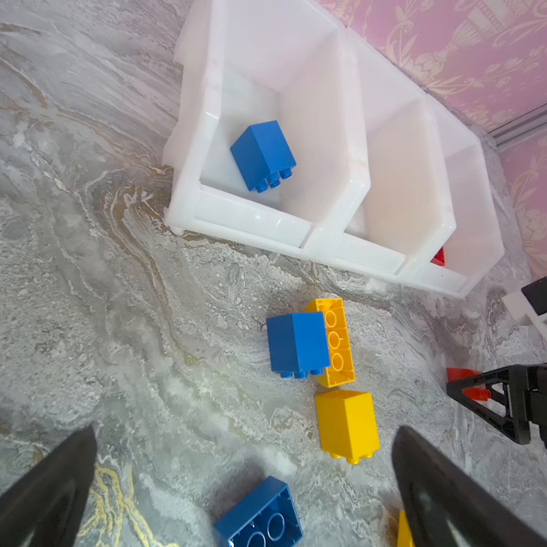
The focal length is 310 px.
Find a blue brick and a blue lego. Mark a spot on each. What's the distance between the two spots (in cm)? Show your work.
Blue brick: pixel (297, 331), depth ≈ 21.9 cm
Blue lego: pixel (261, 151), depth ≈ 23.5 cm
Difference in the image plane ≈ 12.9 cm
Depth difference = 23.5 − 21.9 = 1.6 cm
Distance = √(difference in the image plane² + depth difference²) = √(12.9² + 1.6²) = 13.0 cm
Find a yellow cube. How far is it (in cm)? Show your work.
Pixel: (346, 411)
Edge pixels: (319, 431), (375, 422)
Apparent size = √((375 − 319)² + (431 − 422)²) = 57 px
Physical size ≈ 4.3 cm
Distance = focal length × physical size / apparent size = 310 × 4.3 / 57 = 23.4 cm
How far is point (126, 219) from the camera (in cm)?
20.2
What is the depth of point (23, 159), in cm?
17.8
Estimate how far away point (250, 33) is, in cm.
25.3
